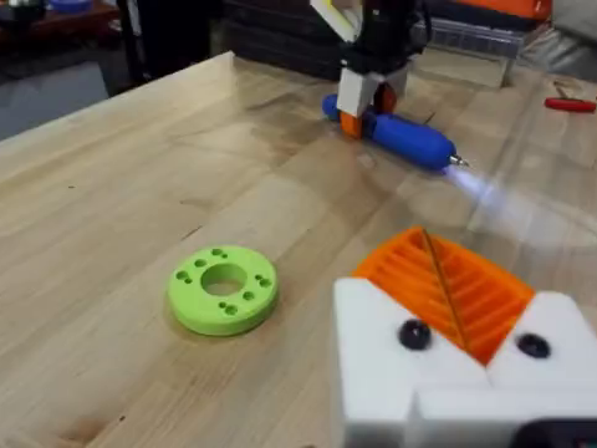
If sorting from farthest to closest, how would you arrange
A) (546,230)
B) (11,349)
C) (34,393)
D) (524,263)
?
(546,230) > (524,263) > (11,349) > (34,393)

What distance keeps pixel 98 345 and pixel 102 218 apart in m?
0.16

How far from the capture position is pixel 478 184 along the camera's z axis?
0.54 meters

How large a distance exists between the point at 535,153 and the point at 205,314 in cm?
49.4

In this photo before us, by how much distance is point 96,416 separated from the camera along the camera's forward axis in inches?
11.86

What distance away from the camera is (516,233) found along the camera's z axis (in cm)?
46.4

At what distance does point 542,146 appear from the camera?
618mm

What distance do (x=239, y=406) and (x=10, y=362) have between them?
0.17 m

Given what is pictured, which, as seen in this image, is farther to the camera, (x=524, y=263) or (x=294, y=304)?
(x=524, y=263)

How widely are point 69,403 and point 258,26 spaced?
0.67 m

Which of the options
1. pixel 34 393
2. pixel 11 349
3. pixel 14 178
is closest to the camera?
pixel 34 393

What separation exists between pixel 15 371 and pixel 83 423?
72 millimetres

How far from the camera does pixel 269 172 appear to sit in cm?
54.3

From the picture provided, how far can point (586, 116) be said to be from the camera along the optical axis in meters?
0.70

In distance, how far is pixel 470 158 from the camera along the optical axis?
1.916 ft

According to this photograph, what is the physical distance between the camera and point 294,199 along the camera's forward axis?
50.1 cm

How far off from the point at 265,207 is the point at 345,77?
20.2 cm

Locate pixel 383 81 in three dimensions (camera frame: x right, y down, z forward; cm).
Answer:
(10.6, -17.7, 56.1)

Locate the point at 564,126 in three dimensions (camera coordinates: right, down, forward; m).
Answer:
(0.401, -0.147, 0.671)

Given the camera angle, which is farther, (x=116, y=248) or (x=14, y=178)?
(x=14, y=178)

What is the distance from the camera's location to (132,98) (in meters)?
0.69

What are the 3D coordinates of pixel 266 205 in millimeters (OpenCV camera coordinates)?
(-34, -19, 489)

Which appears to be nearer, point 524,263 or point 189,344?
point 189,344
